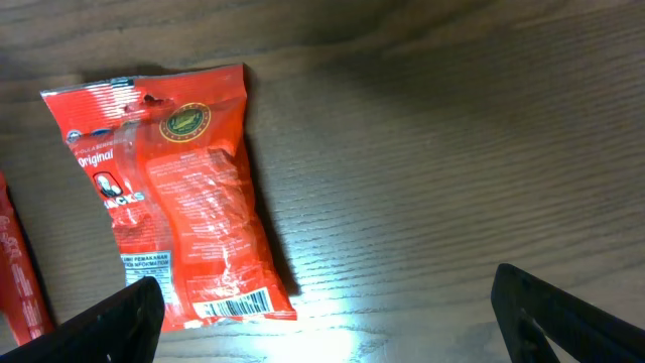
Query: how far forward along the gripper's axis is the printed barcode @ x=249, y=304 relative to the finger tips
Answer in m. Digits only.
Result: 0.072
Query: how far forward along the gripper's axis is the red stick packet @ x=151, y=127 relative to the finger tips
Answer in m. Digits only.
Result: 0.105
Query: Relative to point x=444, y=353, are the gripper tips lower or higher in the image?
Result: higher
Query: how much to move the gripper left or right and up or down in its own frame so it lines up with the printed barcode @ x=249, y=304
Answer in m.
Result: 0.042 left, then 0.075 down
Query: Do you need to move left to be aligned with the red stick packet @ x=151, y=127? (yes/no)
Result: yes
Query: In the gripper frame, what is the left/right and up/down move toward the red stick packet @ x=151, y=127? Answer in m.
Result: 0.095 left, then 0.022 up
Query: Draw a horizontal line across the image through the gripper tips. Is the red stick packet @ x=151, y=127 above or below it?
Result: above
